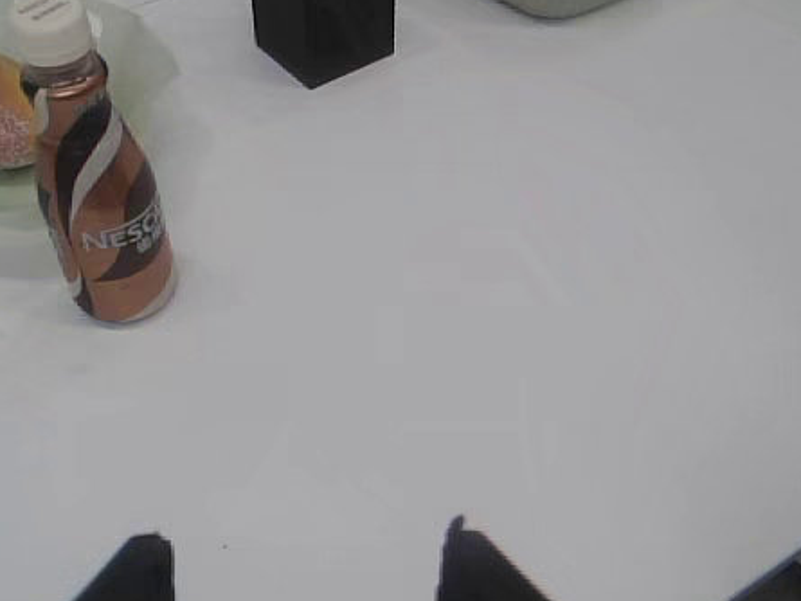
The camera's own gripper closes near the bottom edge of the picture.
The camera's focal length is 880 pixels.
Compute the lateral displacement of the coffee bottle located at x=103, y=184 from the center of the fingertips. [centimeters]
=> left by 8.9 centimeters
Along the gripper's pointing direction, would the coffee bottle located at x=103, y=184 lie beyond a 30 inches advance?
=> nope
